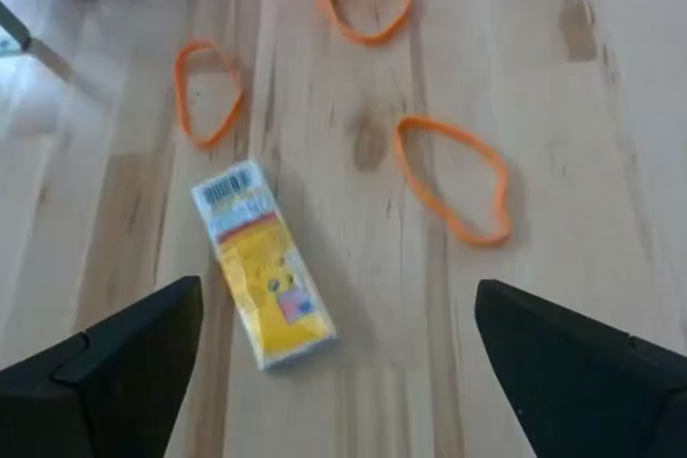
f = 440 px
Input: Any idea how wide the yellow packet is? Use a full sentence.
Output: To grasp the yellow packet, the gripper must open about 0.035 m.
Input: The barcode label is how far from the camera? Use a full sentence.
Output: The scene depth at the barcode label is 0.217 m.
